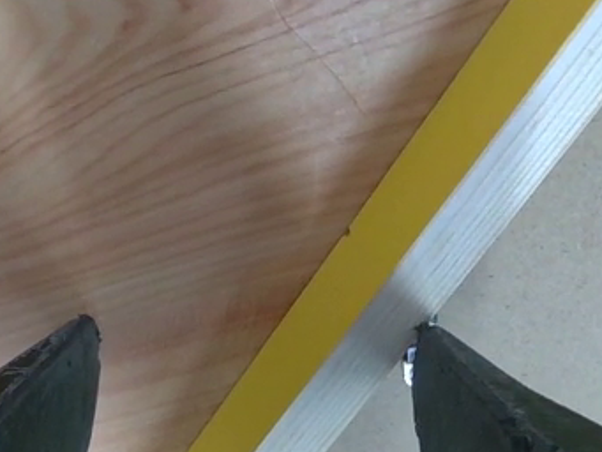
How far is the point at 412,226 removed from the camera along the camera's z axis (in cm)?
13.9

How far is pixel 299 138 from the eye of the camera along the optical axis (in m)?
0.142

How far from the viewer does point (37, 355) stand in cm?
11.8

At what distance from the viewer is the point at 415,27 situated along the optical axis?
0.451 feet

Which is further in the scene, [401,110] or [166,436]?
[166,436]

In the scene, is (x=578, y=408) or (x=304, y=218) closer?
(x=304, y=218)

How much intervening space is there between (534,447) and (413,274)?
0.055m

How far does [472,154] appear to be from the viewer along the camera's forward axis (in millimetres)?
133

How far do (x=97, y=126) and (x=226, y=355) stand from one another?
59 millimetres

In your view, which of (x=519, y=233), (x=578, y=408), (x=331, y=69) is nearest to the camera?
(x=331, y=69)

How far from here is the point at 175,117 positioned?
13.3 centimetres

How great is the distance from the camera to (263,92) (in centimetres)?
13.5

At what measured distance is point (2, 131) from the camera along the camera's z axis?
0.411ft

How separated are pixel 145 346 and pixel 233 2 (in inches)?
2.81

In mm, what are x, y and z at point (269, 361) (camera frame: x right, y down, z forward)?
(-7, 28, 159)

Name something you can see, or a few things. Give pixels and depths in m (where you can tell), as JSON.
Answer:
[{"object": "yellow rail", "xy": [539, 48], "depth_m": 0.129}, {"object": "small clip", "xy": [410, 359]}]

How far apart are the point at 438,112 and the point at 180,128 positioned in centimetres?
4.8

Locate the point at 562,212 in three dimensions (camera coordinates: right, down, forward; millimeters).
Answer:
(55, -3, 165)
